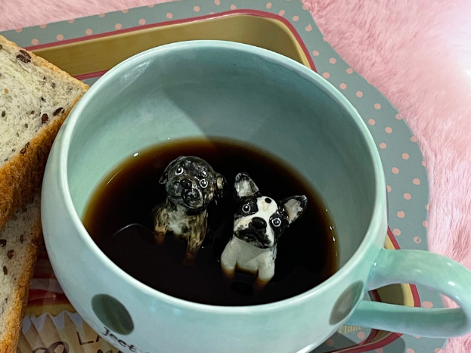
distance from the brown pug figurine located at (187, 202) to the black and white bulldog figurine located at (257, 230) is roughly 0.023 meters
Judging from the image, the black coffee is about 0.081 meters long.
